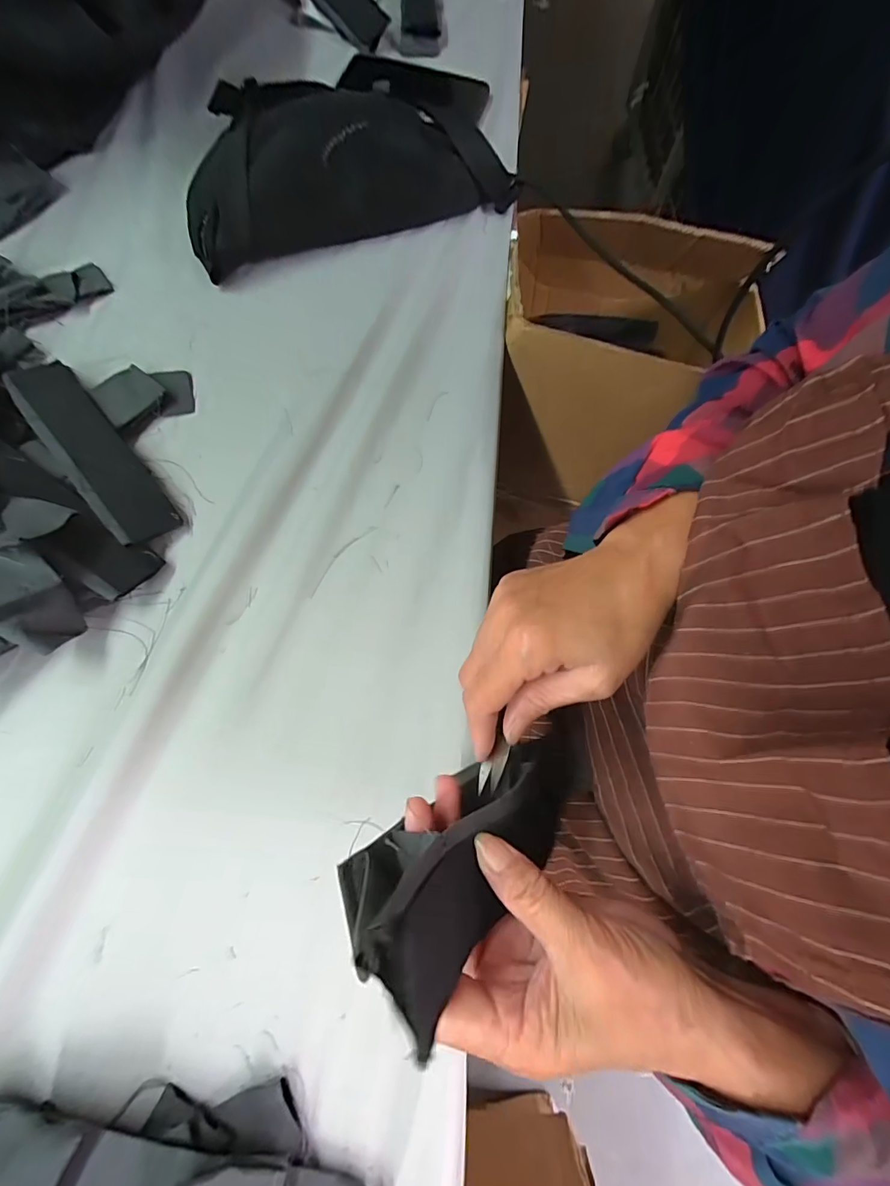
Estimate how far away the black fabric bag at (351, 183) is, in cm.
40.8
